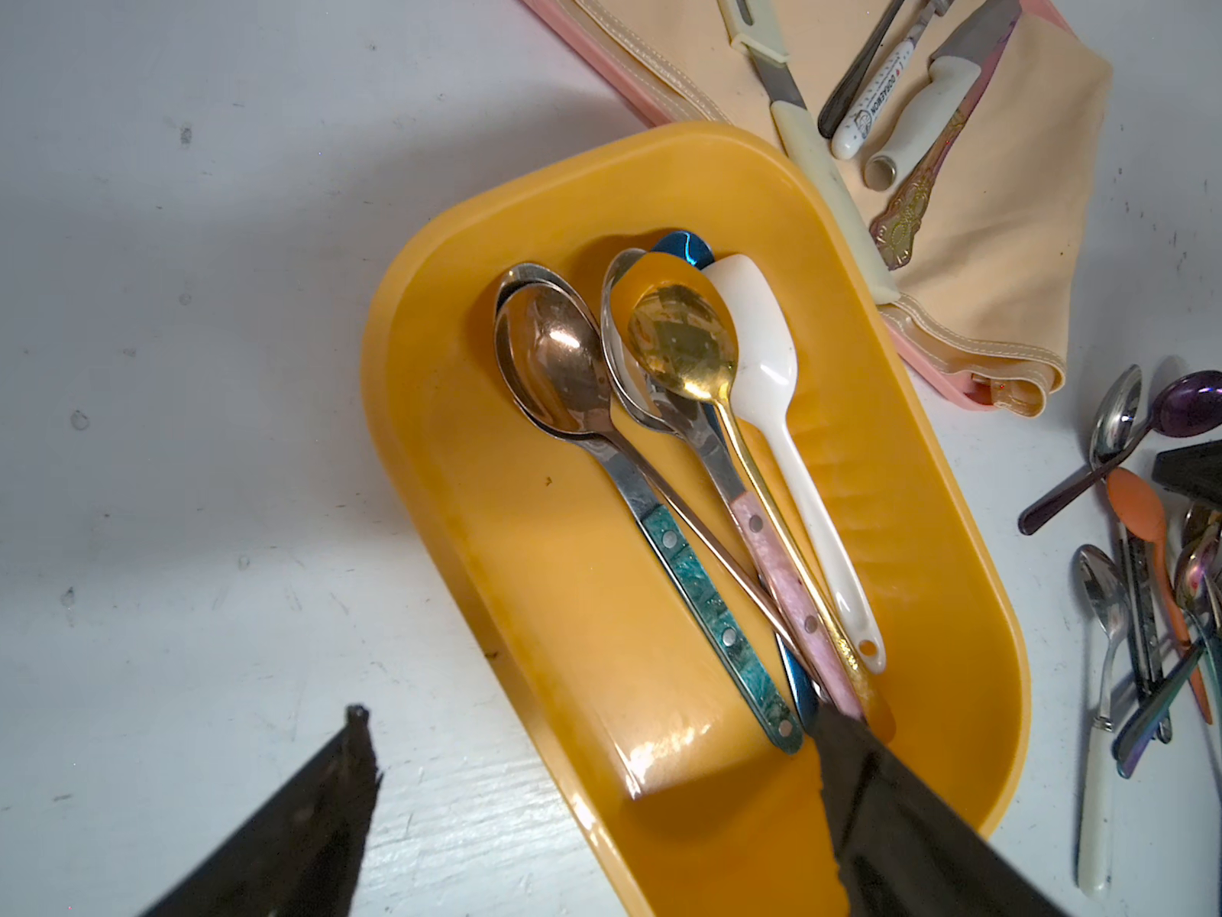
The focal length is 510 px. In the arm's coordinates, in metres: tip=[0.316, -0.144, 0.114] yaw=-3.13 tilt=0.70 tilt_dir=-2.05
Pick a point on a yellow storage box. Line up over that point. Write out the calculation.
Yellow storage box: pixel (518, 555)
Where the gripper would land: (494, 631)
Error right in the picture ≈ 0.008 m
Error up in the picture ≈ 0.025 m
Picture right, in the arm's axes = (cos(yaw), sin(yaw)) = (cos(-3.13), sin(-3.13)) = (-1.000, -0.012)
Picture up, in the arm's axes = (-sin(yaw), cos(yaw)) = (0.012, -1.000)
Move = error right · picture right + error up · picture up = 0.008 · (-1.000, -0.012) + 0.025 · (0.012, -1.000) = (-0.008, -0.025) m
Target = tip + move = (0.316, -0.144) + (-0.008, -0.025) = (0.308, -0.169) m
Length of the move = √((-0.008)² + (-0.025)²) = 0.026 m
Lined up before moving (within 0.02 m)? 0.026 ≥ 0.02, so no
